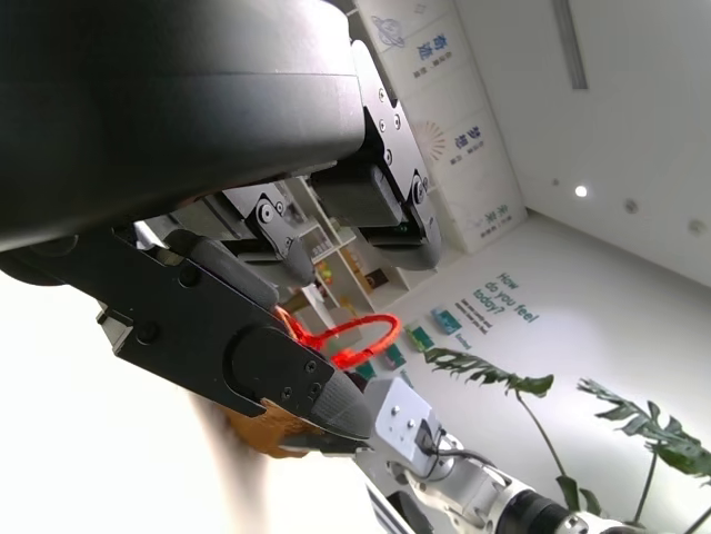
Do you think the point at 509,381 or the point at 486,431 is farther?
the point at 486,431

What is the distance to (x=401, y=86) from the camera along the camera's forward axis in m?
3.524

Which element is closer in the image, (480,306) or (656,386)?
(656,386)

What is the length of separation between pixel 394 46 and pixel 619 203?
2.011 m

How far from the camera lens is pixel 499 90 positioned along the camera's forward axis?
11.442ft

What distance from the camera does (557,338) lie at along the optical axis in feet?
10.211

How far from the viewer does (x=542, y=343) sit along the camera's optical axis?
10.339 ft

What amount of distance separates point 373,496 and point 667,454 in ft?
4.770

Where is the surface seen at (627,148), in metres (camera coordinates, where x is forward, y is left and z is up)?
(2.635, -1.604, 0.716)

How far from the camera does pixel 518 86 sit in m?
3.234

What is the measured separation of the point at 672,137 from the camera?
2281 mm

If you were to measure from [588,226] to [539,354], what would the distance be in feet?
3.888

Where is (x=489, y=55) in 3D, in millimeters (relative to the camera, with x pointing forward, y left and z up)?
(3333, -974, 1616)

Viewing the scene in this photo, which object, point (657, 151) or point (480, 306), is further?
point (480, 306)

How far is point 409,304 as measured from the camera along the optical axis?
424.4cm

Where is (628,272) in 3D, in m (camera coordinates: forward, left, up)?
(3.198, -1.952, -0.036)

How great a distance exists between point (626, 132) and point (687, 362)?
4.535 ft

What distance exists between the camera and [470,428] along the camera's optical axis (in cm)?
295.3

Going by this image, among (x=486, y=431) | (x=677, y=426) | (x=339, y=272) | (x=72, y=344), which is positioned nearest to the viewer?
(x=72, y=344)

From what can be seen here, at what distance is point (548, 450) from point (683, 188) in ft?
5.496

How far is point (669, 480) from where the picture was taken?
6.983 feet

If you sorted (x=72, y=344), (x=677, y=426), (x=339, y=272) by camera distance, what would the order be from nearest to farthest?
(x=72, y=344) < (x=677, y=426) < (x=339, y=272)

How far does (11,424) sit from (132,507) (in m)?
0.095
